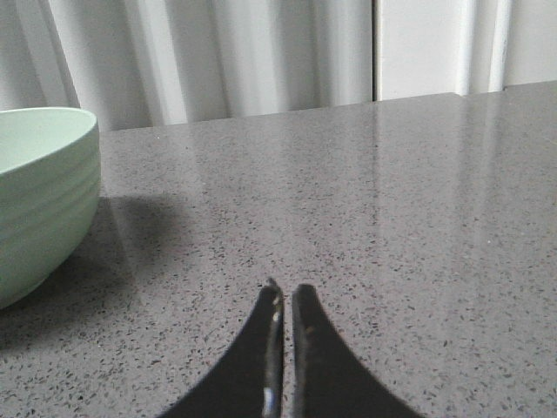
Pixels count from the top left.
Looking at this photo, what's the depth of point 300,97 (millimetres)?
659 mm
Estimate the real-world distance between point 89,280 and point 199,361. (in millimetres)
118 mm
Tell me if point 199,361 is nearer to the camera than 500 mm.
yes
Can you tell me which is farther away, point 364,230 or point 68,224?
point 364,230
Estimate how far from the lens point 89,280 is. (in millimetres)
286 mm
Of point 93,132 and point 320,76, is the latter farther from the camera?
yes
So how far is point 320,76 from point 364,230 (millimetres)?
406 mm
